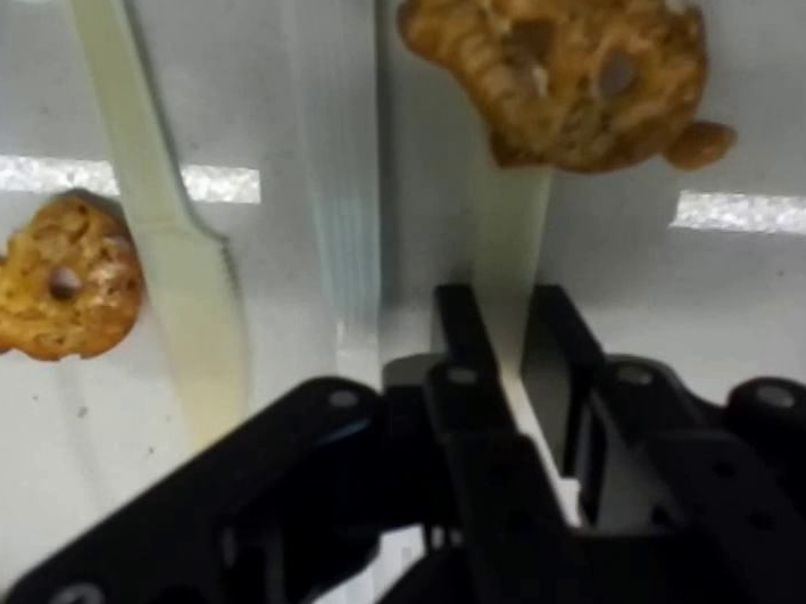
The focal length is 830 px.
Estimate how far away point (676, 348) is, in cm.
17.6
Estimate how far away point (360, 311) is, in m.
0.173
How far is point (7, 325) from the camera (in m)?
0.173
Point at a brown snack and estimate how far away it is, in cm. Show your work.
Position in the image: (43, 319)
Edges: (20, 232), (91, 356)
Apparent size = sqrt((91 - 20)^2 + (356 - 232)^2) = 143 px
Real size: about 2.9 cm
Distance = focal length * real size / apparent size = 830 * 2.9 / 143 = 16.8 cm
